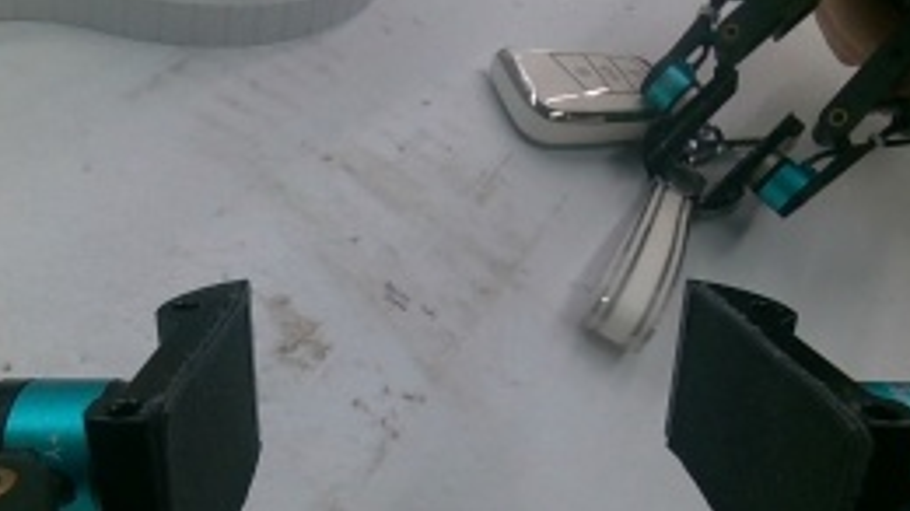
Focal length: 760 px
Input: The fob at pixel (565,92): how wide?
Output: 0.050 m.
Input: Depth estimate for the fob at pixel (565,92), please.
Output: 0.260 m.
